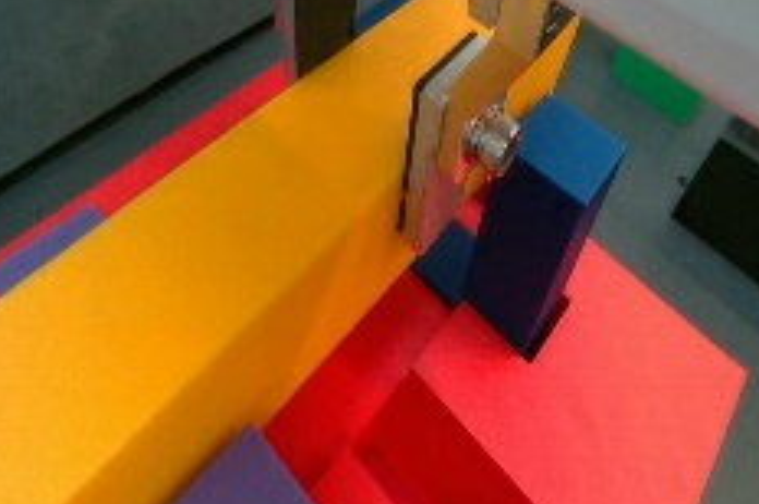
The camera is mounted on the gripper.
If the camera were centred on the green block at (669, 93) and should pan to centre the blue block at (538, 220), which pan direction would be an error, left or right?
right
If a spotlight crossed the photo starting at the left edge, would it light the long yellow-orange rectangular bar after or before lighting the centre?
before
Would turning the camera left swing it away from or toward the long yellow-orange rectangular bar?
toward
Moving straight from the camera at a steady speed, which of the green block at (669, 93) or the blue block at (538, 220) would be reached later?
the green block
